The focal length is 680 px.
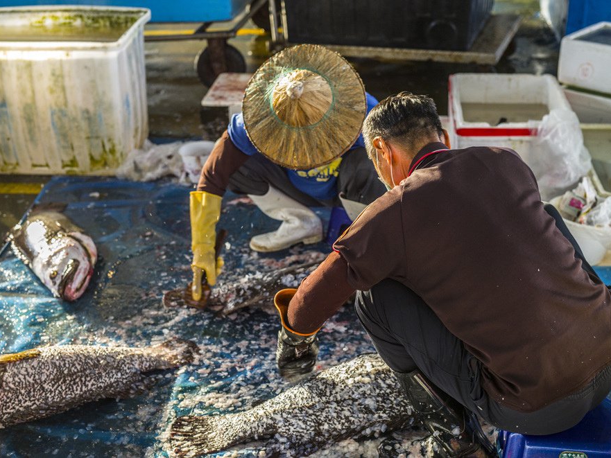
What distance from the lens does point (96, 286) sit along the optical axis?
351 cm

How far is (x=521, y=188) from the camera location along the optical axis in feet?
6.06

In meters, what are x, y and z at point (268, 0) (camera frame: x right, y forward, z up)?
(-0.36, 6.61, 2.22)

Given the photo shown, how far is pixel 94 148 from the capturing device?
15.1 feet

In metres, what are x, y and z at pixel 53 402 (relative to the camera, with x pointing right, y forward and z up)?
(-0.99, 2.69, -0.68)

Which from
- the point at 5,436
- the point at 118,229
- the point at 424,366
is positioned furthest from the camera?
the point at 118,229

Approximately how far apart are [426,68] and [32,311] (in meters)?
4.47

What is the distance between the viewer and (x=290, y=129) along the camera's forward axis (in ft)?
9.10

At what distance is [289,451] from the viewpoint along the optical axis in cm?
246

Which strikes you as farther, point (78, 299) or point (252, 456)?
point (78, 299)

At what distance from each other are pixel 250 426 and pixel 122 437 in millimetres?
510

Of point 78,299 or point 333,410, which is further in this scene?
point 78,299

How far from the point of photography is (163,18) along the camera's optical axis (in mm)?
5613

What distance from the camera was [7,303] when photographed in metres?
3.36

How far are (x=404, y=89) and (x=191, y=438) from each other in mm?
4161

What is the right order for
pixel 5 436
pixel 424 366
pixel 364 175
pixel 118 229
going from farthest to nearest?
1. pixel 118 229
2. pixel 364 175
3. pixel 5 436
4. pixel 424 366

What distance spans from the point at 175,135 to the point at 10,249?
1.83 m

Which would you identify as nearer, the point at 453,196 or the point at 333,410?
the point at 453,196

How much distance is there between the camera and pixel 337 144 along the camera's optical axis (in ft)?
9.19

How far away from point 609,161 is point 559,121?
457 mm

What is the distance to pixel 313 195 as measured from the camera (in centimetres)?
347

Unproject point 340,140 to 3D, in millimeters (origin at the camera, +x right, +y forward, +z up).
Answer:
(146, 2800, 366)

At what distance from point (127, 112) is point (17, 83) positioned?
2.32ft
